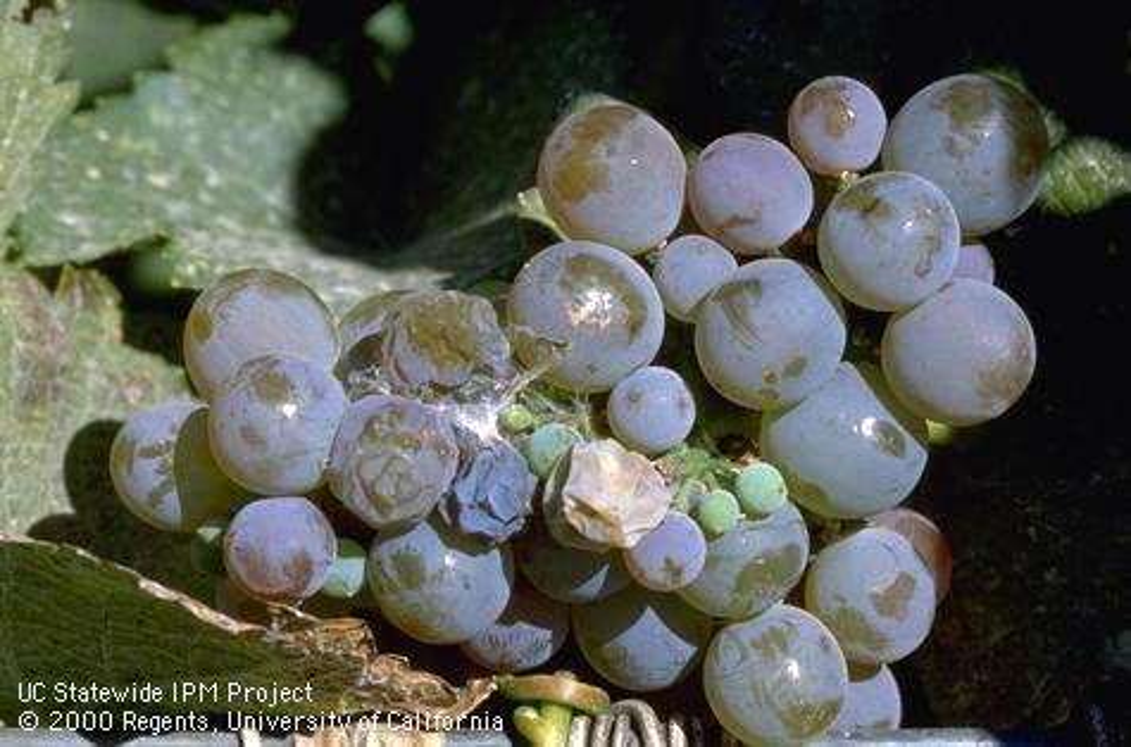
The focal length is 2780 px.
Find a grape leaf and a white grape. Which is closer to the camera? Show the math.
Grape leaf: pixel (203, 172), depth ≈ 35.0 cm
White grape: pixel (972, 148), depth ≈ 25.6 cm
Comparison: 25.6 < 35.0
Answer: white grape
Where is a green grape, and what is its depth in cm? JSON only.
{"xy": [255, 327], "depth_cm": 25.7}
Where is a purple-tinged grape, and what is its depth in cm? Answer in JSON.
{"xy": [586, 315], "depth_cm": 24.9}
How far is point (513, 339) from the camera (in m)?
0.25
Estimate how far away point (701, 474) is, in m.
0.26
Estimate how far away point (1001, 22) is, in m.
0.29
